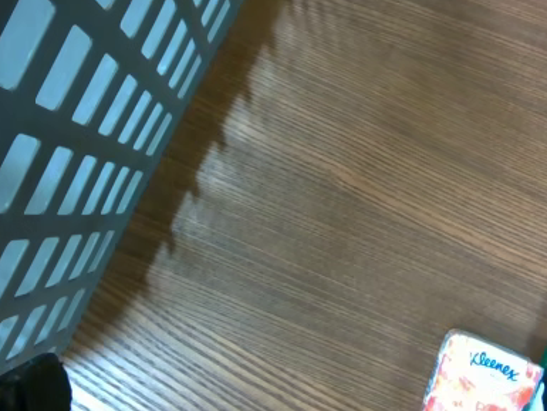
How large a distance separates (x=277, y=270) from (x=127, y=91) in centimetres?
14.5

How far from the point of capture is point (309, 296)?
29.8 cm

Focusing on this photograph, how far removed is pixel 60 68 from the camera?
0.163 m

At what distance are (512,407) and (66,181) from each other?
0.260 meters

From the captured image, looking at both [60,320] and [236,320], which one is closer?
[60,320]

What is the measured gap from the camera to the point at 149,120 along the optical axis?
258mm

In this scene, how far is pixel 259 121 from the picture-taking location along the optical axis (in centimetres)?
31.1

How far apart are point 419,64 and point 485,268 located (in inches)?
5.51

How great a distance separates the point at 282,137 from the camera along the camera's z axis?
309 mm

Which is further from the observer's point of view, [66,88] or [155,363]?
[155,363]

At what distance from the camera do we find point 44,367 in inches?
3.53

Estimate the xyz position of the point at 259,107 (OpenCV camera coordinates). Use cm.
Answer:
(-0.9, -6.5, 31.2)

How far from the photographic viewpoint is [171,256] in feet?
1.021

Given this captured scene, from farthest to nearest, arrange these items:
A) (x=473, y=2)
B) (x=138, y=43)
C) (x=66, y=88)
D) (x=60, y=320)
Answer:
(x=473, y=2) > (x=60, y=320) > (x=138, y=43) > (x=66, y=88)

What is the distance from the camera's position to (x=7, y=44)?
137mm

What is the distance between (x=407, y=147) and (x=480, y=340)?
0.128m

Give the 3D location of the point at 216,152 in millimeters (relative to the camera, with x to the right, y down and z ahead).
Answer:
(-37, -35, 313)

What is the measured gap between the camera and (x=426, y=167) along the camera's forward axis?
0.967 feet

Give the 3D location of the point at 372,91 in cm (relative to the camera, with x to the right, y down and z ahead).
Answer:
(6.6, -7.5, 30.3)

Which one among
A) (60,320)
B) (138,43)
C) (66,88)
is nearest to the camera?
(66,88)

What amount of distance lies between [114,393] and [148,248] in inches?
3.86

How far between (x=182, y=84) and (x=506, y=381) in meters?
0.255

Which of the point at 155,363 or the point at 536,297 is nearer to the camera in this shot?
the point at 536,297
